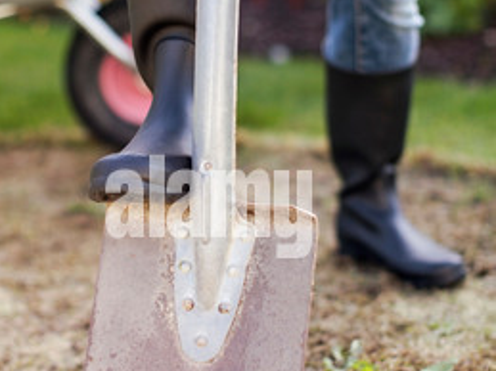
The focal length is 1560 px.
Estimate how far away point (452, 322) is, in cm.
190.8
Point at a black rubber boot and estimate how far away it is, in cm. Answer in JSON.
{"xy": [159, 10], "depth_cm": 157.1}
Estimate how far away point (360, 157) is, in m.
2.084
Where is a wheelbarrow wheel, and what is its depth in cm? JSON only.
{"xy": [106, 83], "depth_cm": 291.9}
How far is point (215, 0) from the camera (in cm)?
146.7
